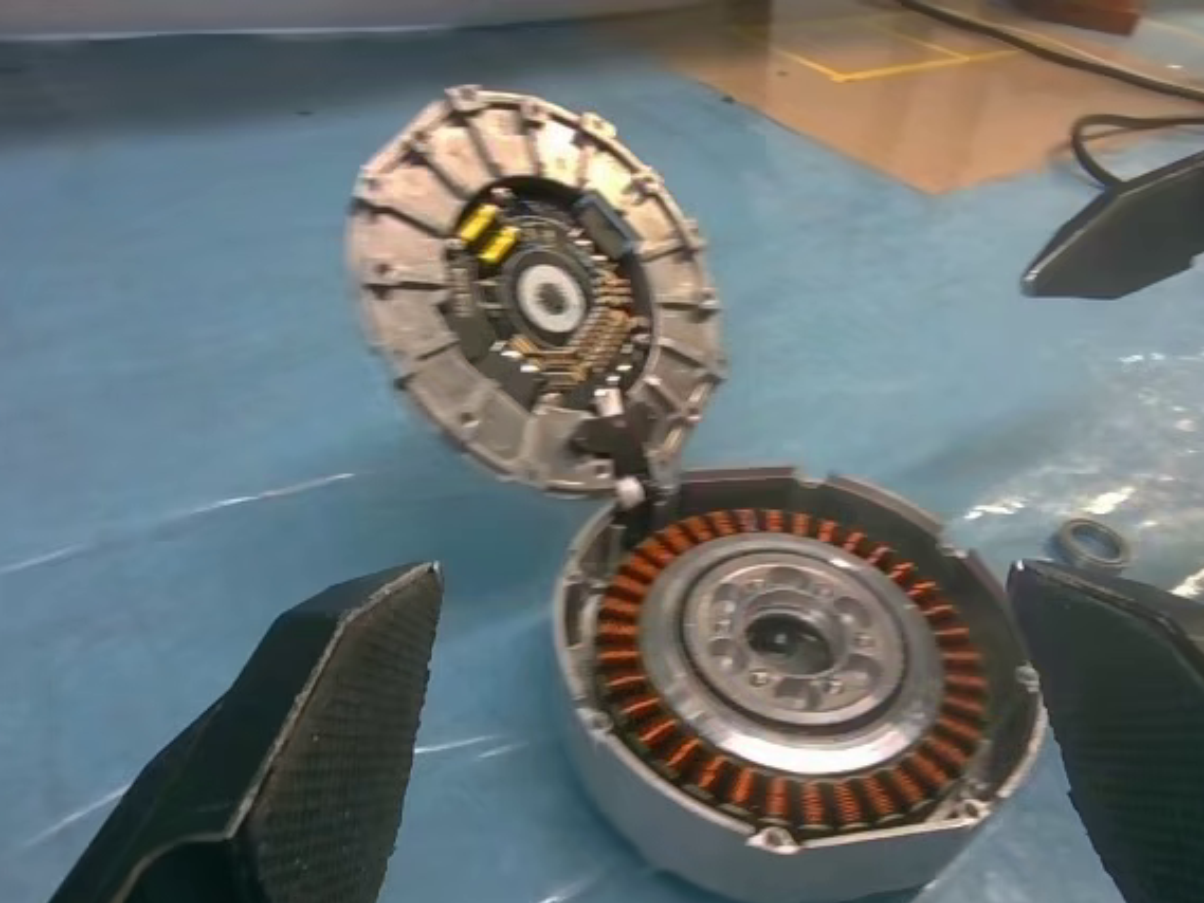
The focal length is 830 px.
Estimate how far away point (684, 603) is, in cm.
16.6
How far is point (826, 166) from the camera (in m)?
0.429
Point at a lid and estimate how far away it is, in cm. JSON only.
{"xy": [538, 297], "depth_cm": 18.0}
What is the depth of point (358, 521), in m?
0.211
